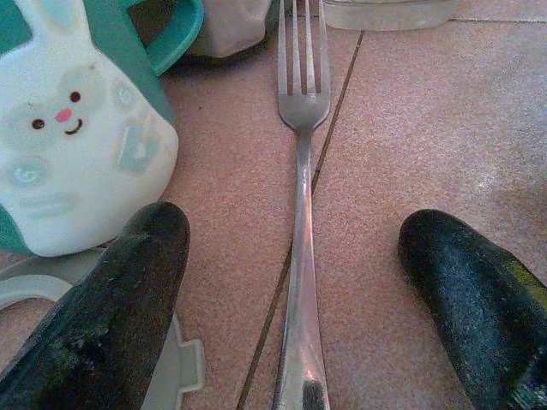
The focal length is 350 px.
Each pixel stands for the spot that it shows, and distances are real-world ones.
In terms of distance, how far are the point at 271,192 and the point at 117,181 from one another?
5.0 cm

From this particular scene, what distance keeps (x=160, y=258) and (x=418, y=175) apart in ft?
0.294

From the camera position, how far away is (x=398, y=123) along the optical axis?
135 mm

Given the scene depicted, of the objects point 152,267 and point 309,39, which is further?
point 309,39

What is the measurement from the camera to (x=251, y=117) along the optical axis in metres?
0.147

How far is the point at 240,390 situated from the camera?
0.287ft

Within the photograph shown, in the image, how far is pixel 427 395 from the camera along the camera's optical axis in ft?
0.264

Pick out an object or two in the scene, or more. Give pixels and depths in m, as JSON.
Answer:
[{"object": "steel fork", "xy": [302, 214], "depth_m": 0.112}, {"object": "teal bunny mug", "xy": [76, 129], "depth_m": 0.082}]

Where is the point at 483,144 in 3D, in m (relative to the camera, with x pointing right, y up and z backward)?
(0.077, 0.022, -0.125)

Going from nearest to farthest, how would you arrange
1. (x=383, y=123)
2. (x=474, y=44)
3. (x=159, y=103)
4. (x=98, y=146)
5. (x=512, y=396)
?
(x=512, y=396)
(x=98, y=146)
(x=159, y=103)
(x=383, y=123)
(x=474, y=44)

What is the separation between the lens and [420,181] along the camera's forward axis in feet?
0.387

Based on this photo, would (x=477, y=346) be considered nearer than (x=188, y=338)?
Yes

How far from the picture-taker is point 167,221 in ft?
0.296

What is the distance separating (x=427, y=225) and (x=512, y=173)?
0.051 m

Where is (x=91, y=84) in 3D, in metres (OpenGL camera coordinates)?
(-0.043, 0.029, -0.081)

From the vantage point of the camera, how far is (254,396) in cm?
8.6

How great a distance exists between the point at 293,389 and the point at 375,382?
0.79 inches

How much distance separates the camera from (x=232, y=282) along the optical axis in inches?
4.14
